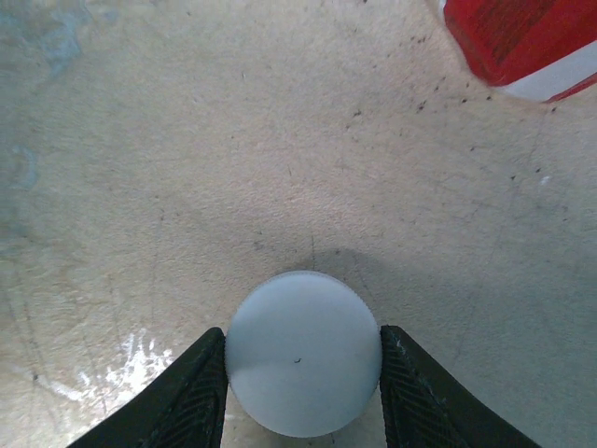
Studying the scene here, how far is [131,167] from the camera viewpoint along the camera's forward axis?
0.115 metres

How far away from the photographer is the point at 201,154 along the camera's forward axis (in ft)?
0.378

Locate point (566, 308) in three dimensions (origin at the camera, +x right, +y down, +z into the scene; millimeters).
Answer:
(81, 26, 110)

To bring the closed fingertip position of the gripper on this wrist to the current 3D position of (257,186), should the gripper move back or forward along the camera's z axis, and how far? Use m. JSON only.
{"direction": "forward", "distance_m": 0.018}

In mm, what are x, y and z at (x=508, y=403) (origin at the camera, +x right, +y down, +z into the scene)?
(62, 53, 106)

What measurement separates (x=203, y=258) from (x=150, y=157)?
0.036 meters

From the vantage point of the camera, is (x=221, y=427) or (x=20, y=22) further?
(x=20, y=22)

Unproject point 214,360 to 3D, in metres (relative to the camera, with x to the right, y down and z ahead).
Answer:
(-0.019, 0.031, 0.083)

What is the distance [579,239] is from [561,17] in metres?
0.066

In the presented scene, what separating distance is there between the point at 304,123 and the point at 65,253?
0.084m

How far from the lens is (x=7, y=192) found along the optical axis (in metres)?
0.113

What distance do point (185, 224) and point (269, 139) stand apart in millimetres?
37

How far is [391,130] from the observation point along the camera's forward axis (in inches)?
4.60

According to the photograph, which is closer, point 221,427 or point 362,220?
point 221,427

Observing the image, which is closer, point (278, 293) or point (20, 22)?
point (278, 293)

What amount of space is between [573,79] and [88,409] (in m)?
0.163

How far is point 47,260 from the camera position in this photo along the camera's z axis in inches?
4.36

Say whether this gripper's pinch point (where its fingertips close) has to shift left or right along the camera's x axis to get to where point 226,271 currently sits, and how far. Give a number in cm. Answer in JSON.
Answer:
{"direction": "left", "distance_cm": 2.3}

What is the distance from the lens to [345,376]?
0.088m

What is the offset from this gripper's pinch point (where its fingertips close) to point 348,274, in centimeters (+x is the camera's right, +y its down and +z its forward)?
(1.4, -1.7, 1.5)

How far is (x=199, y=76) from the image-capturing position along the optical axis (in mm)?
119

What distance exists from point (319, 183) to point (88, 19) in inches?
3.77

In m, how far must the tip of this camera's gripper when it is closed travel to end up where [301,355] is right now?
0.007

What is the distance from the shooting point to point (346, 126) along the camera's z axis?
0.383 feet

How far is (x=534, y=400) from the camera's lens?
10.6 cm
